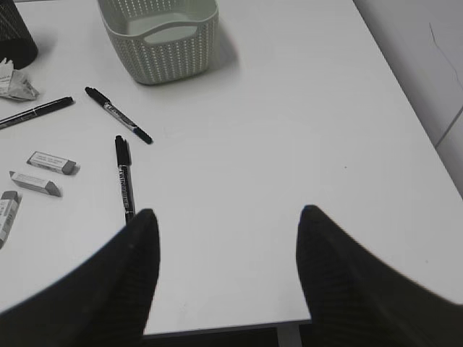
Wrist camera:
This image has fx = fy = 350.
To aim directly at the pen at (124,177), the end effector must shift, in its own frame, down.
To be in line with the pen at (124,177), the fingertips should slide 0.116 metres left.
